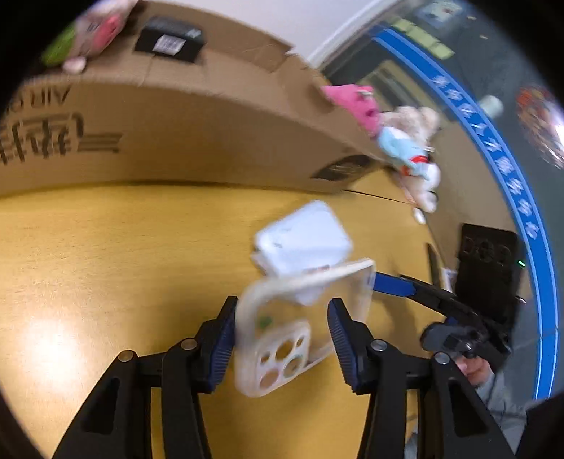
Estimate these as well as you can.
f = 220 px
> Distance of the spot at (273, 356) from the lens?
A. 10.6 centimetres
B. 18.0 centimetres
A. 10.6 centimetres
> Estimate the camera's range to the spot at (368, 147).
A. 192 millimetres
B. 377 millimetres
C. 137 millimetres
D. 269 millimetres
D. 269 millimetres
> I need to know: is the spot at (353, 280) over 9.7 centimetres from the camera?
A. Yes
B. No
A. Yes
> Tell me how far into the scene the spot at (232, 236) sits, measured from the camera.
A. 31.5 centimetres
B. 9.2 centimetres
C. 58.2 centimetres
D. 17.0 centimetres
D. 17.0 centimetres
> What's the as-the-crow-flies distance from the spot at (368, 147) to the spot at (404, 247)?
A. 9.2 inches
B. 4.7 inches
A. 9.2 inches
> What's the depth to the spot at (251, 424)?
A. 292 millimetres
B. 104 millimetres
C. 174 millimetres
B. 104 millimetres
